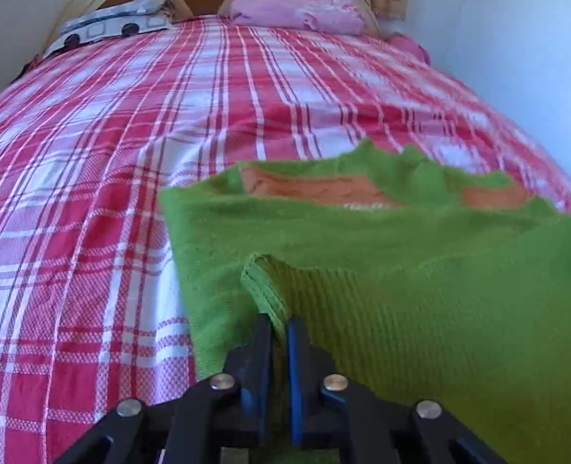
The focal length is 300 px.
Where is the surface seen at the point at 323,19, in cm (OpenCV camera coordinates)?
(14.0, -77.4, 89.2)

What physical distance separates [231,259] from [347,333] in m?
0.065

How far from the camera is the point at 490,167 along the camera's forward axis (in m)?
0.296

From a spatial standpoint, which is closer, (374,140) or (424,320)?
(424,320)

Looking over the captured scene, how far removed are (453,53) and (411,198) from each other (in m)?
1.883

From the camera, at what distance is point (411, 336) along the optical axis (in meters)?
0.126

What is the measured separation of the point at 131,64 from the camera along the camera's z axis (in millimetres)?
497

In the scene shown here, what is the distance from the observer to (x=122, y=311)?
14.8cm

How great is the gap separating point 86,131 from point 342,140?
0.287 meters

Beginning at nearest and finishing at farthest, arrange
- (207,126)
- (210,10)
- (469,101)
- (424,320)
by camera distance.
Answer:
1. (424,320)
2. (207,126)
3. (469,101)
4. (210,10)

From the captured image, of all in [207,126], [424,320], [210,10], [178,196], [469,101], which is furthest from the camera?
[210,10]

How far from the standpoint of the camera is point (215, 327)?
0.388 ft

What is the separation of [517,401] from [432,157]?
25.9cm

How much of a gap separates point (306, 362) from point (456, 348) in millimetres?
89

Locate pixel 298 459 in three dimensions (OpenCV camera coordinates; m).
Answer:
(0.005, 0.090, 0.094)

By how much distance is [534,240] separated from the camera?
0.188 meters

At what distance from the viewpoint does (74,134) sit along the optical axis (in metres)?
0.271

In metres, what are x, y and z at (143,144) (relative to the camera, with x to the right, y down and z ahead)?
(-0.138, -0.087, 0.262)

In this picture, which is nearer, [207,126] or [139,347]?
[139,347]

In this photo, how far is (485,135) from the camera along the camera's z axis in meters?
0.362

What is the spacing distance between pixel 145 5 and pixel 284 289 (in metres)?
1.264

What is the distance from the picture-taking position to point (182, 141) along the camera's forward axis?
26.4cm

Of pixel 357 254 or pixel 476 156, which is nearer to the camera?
pixel 357 254
